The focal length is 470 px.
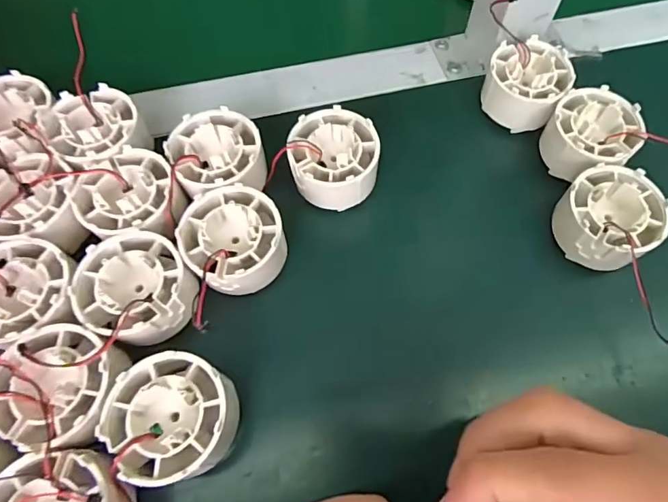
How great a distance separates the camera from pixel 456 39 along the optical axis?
338 mm

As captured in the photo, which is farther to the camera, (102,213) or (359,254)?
(359,254)

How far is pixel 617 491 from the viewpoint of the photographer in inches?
5.79

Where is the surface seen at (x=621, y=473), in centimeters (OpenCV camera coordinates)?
(9.1, 6.9, 14.9)

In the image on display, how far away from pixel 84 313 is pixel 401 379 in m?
0.172

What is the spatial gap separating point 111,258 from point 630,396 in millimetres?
270

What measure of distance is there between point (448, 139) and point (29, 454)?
27.5cm

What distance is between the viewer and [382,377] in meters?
0.282

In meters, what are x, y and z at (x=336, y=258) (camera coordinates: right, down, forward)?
(0.003, 0.003, 0.287)

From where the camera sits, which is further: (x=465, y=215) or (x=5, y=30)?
(x=5, y=30)

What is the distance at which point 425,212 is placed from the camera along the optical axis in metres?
0.300

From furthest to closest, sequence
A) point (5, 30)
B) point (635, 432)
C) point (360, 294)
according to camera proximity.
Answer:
point (5, 30) → point (360, 294) → point (635, 432)

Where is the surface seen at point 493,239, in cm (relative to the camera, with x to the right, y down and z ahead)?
(10.3, -0.9, 29.6)

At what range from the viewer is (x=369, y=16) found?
0.761 metres

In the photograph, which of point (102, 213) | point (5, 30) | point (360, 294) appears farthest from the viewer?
point (5, 30)

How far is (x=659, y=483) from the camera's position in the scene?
0.146 metres

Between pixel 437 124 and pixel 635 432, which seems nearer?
pixel 635 432

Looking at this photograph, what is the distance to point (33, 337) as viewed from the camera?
9.22 inches

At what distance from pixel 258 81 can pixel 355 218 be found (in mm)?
123

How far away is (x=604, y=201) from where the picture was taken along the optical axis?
25.6 centimetres

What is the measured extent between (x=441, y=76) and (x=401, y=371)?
205 mm

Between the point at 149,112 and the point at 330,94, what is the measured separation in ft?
0.409

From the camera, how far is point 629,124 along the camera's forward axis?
0.266m
